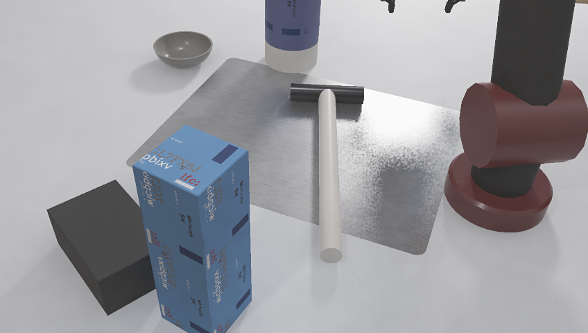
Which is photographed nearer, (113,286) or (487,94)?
(113,286)

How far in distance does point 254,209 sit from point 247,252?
0.16 m

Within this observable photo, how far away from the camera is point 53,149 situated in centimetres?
75.9

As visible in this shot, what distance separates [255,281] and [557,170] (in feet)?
1.44

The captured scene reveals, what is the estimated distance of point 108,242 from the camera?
56.7 cm

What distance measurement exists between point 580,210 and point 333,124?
1.082ft

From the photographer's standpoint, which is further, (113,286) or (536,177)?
(536,177)

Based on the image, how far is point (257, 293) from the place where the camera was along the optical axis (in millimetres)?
592

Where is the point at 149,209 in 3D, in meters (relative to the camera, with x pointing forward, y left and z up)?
(0.461, 0.117, -0.035)

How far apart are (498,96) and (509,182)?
110mm

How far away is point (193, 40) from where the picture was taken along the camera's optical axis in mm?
962

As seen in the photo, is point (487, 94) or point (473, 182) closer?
point (487, 94)

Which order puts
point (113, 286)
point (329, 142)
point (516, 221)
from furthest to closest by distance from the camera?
point (329, 142) → point (516, 221) → point (113, 286)

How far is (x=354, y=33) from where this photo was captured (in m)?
1.04

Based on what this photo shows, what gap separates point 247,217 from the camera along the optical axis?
50.2 cm

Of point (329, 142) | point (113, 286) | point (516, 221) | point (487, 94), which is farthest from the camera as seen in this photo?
point (329, 142)

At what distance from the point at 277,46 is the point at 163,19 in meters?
0.28

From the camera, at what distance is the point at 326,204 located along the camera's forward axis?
66.1cm

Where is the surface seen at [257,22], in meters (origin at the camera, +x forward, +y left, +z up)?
(1.063, 0.068, 0.268)

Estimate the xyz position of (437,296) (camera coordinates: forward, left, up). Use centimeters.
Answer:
(59.6, -15.0, -13.6)

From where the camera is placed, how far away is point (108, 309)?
55.9 centimetres

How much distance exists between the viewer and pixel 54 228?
2.001 ft

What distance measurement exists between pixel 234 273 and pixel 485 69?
0.64 meters
